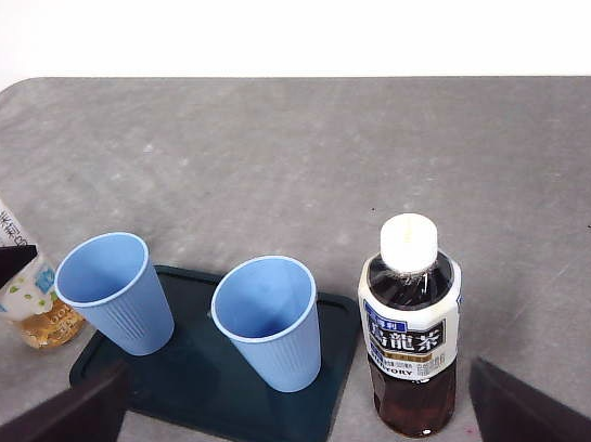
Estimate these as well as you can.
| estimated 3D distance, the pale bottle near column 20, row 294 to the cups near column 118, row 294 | 114 mm |
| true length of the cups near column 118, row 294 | 118 mm |
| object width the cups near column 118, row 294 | 77 mm |
